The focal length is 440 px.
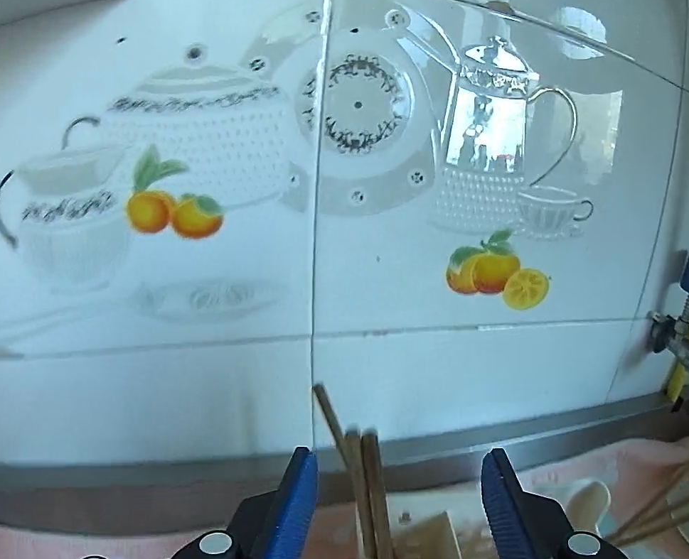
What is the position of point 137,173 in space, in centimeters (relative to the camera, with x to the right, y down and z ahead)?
(-13.2, -7.1, 25.3)

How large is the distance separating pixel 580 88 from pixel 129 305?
37.2 centimetres

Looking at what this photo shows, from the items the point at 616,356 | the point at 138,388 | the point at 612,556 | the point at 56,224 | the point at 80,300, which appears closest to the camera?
the point at 612,556

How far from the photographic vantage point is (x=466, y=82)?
0.900ft

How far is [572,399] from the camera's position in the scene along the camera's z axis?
1.327ft

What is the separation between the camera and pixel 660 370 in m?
0.427

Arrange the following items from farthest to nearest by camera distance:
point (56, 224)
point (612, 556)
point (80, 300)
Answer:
point (80, 300) > point (56, 224) > point (612, 556)

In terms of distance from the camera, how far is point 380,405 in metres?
0.353

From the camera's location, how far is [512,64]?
27.4 centimetres

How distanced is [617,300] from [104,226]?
0.443 meters

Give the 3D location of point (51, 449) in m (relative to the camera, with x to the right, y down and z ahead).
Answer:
(-0.264, 0.133, 0.300)

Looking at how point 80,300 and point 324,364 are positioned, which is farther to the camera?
point 324,364

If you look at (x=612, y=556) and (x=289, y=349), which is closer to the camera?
(x=612, y=556)

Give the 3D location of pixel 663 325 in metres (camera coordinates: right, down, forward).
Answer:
(0.346, 0.038, 0.385)

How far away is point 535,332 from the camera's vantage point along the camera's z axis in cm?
36.1

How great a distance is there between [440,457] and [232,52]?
1.171 ft

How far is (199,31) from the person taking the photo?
0.756 feet

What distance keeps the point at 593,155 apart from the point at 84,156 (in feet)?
1.231

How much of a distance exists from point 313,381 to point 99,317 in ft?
0.557

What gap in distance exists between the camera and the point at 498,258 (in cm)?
32.7

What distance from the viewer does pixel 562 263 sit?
0.341 m

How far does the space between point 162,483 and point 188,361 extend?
4.27 inches

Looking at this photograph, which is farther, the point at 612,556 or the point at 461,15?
the point at 461,15
